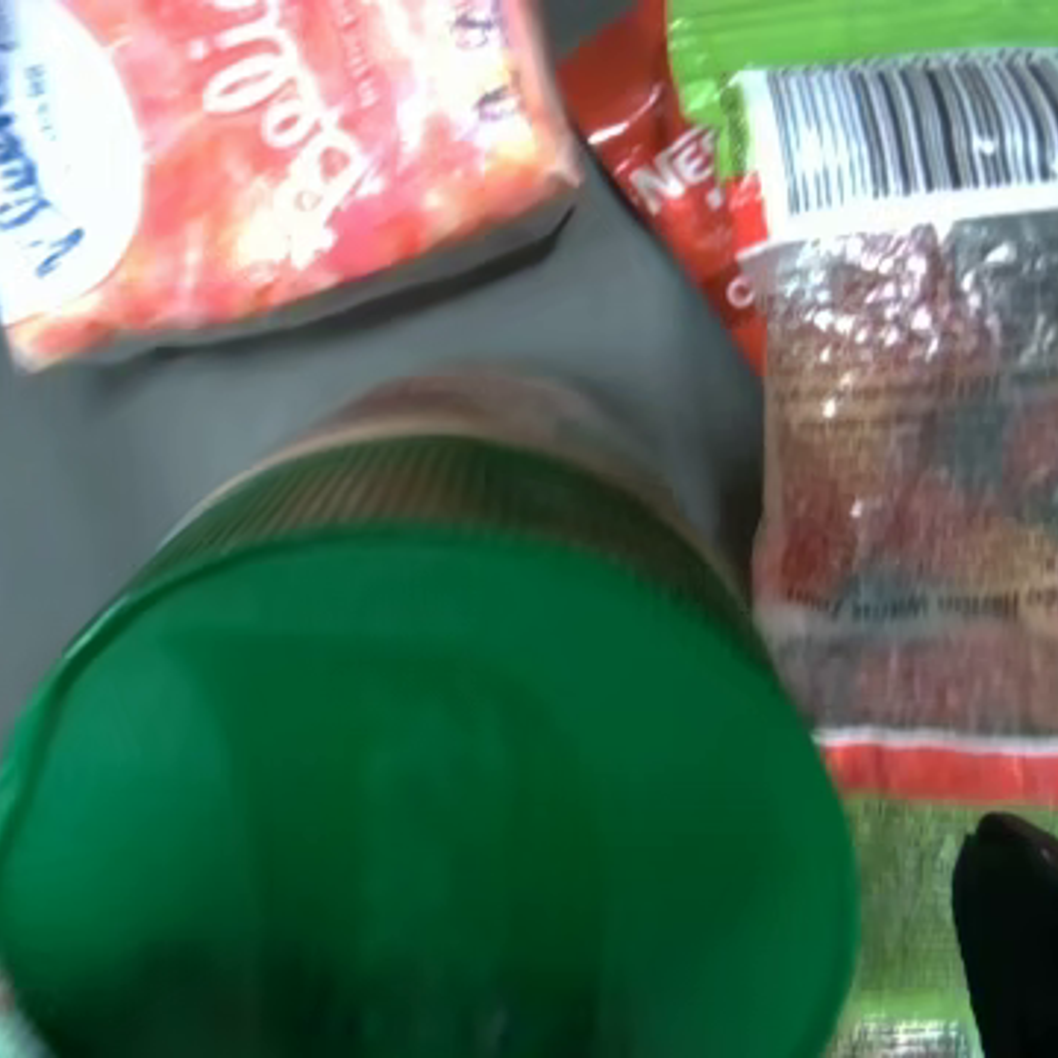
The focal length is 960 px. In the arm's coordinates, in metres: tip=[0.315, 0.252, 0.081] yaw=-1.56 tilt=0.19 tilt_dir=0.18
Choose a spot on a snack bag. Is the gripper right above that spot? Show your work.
Snack bag: pixel (207, 157)
Going straight down, the gripper lands at: (495, 628)
Error right in the image ≈ -0.039 m
Error up in the image ≈ 0.071 m
Image right, in the arm's axes = (cos(yaw), sin(yaw)) = (cos(-1.56), sin(-1.56)) = (0.011, -1.000)
Image up, in the arm's axes = (-sin(yaw), cos(yaw)) = (1.000, 0.011)
Move = error right × image right + error up × image up = -0.039 × (0.011, -1.000) + 0.071 × (1.000, 0.011) = (0.071, 0.040) m
Target = tip + move = (0.315, 0.252) + (0.071, 0.040) = (0.386, 0.292) m
Length of the move = √(0.071² + 0.040²) = 0.081 m
Lined up (within 0.02 m)? 0.081 ≥ 0.02, so no
